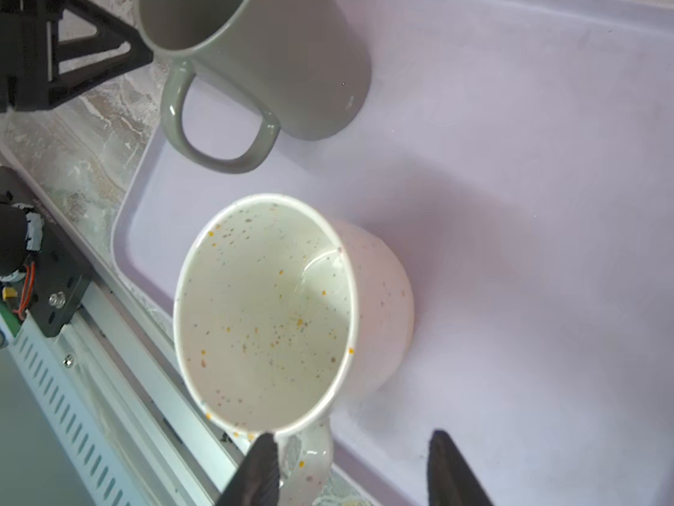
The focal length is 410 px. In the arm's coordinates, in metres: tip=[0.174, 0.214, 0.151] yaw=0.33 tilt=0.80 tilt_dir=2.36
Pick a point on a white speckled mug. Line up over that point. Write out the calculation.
White speckled mug: at (292, 305)
Spot straight below the gripper: (451, 381)
Offset right in the picture ≈ -0.090 m
Offset up in the picture ≈ 0.038 m
Picture right, in the arm's axes = (cos(yaw), sin(yaw)) = (cos(0.33), sin(0.33)) = (0.946, 0.324)
Picture up, in the arm's axes = (-sin(yaw), cos(yaw)) = (-0.324, 0.946)
Move = offset right · picture right + offset up · picture up = -0.090 · (0.946, 0.324) + 0.038 · (-0.324, 0.946) = (-0.097, 0.007) m
Goal = tip + move = (0.174, 0.214) + (-0.097, 0.007) = (0.077, 0.221) m
Distance to move = √((-0.097)² + 0.007²) = 0.097 m
Lined up to begin with (within 0.02 m)? 0.097 ≥ 0.02, so no
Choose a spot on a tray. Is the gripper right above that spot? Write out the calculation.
Tray: at (594, 159)
Spot straight below the gripper: (451, 381)
Offset right in the picture ≈ 0.078 m
Offset up in the picture ≈ 0.102 m
Picture right, in the arm's axes = (cos(yaw), sin(yaw)) = (cos(0.33), sin(0.33)) = (0.946, 0.324)
Picture up, in the arm's axes = (-sin(yaw), cos(yaw)) = (-0.324, 0.946)
Move = offset right · picture right + offset up · picture up = 0.078 · (0.946, 0.324) + 0.102 · (-0.324, 0.946) = (0.041, 0.122) m
Goal = tip + move = (0.174, 0.214) + (0.041, 0.122) = (0.215, 0.336) m
Distance to move = √(0.041² + 0.122²) = 0.129 m
Lined up (within 0.02 m)? 0.129 ≥ 0.02, so no
